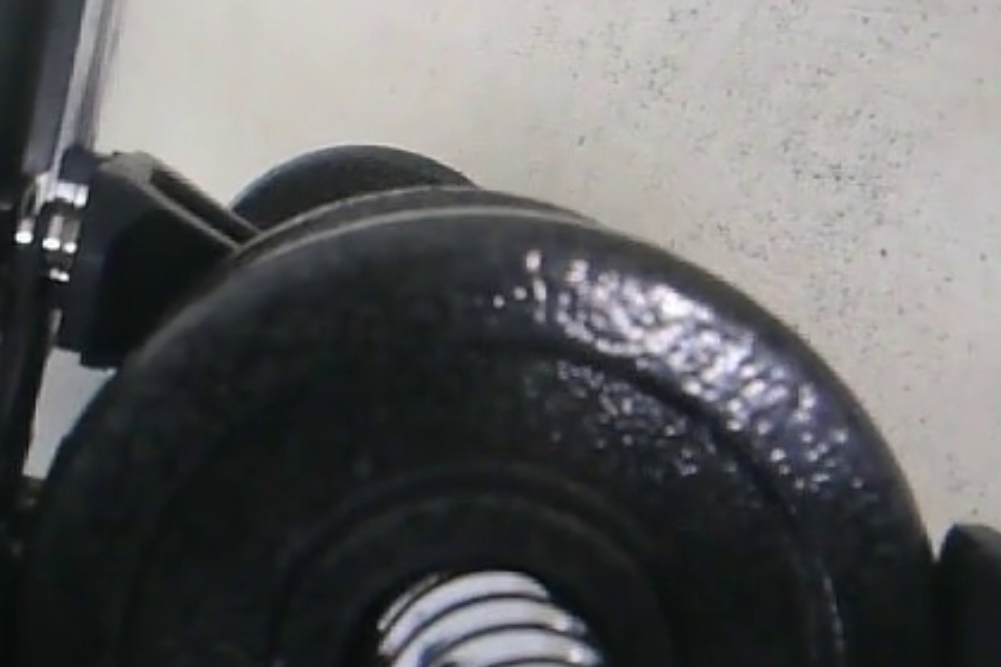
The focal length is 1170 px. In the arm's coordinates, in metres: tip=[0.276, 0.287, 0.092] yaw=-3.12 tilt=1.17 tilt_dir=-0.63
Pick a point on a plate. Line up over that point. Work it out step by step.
Plate: pixel (463, 487)
Spot straight below the gripper: (478, 603)
Offset right in the picture ≈ 0.013 m
Offset up in the picture ≈ 0.011 m
Picture right, in the arm's axes = (cos(yaw), sin(yaw)) = (cos(-3.12), sin(-3.12)) = (-1.000, -0.022)
Picture up, in the arm's axes = (-sin(yaw), cos(yaw)) = (0.022, -1.000)
Move = offset right × picture right + offset up × picture up = 0.013 × (-1.000, -0.022) + 0.011 × (0.022, -1.000) = (-0.013, -0.011) m
Target = tip + move = (0.276, 0.287) + (-0.013, -0.011) = (0.263, 0.276) m
Length of the move = √((-0.013)² + (-0.011)²) = 0.017 m
Already lined up (within 0.02 m)? 0.017 < 0.02, so yes
